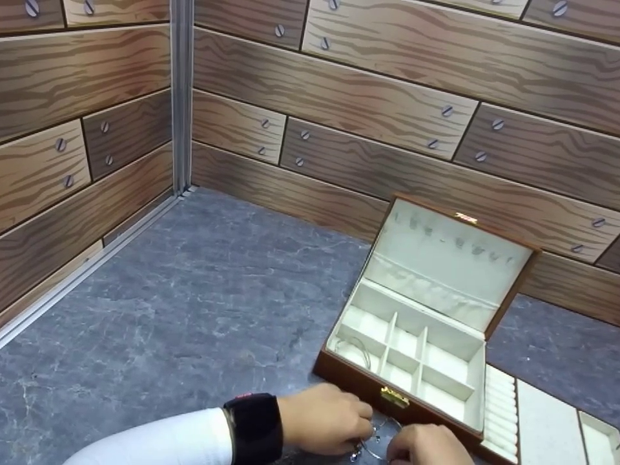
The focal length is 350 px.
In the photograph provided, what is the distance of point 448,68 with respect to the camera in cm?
63.5

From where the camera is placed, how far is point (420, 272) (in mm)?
617

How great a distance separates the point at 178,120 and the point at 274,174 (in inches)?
10.01

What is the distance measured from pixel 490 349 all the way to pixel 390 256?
0.838ft

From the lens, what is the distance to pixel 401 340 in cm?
62.0

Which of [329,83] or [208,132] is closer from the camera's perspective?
[329,83]

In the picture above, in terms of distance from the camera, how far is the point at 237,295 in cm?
62.8

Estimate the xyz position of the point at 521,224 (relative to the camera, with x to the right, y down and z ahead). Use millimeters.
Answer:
(444, -19, 759)

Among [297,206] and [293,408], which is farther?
[297,206]

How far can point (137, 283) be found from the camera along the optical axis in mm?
604

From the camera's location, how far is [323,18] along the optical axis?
63.9 centimetres

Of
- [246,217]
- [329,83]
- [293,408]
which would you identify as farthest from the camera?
[246,217]

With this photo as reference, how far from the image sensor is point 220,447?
0.342m

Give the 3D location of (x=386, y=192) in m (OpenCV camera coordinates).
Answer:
(0.169, -0.090, 0.790)

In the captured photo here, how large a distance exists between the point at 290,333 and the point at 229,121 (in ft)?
1.632

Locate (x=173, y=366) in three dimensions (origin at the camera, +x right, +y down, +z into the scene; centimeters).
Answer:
(-19.7, 19.3, 50.1)

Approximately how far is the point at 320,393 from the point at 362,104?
1.769 ft

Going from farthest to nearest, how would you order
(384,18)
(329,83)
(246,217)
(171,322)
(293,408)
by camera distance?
1. (246,217)
2. (329,83)
3. (384,18)
4. (171,322)
5. (293,408)

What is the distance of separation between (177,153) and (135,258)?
0.311 metres

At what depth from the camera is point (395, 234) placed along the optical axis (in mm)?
616

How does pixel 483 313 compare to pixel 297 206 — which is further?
pixel 297 206

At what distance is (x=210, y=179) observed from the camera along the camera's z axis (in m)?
0.905

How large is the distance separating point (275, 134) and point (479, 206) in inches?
18.39
